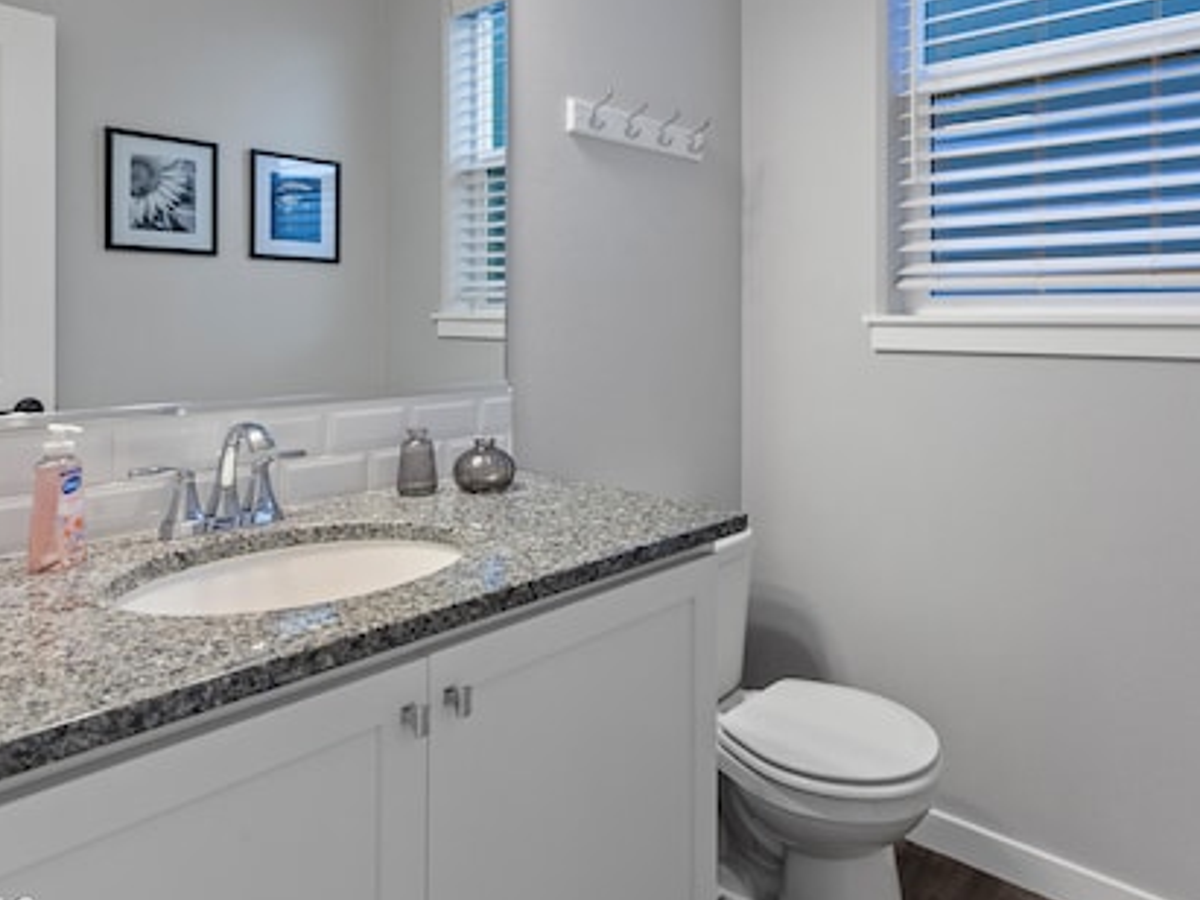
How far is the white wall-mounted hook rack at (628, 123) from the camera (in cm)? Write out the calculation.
Opposite edges: (564, 108), (709, 140)
Actual size ≈ 32.8 cm
Size in the image = √((709 - 564)² + (140 - 108)²) = 148 px
Focal length ≈ 870 px
Distance = focal length · actual size / size in the image = 870 · 32.8 / 148 = 192.8 cm
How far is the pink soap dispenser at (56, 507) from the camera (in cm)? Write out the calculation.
Opposite edges: (61, 423), (54, 569)
Actual size ≈ 17.6 cm
Size in the image = √((61 - 54)² + (569 - 423)²) = 146 px
Distance = focal length · actual size / size in the image = 870 · 17.6 / 146 = 104.9 cm
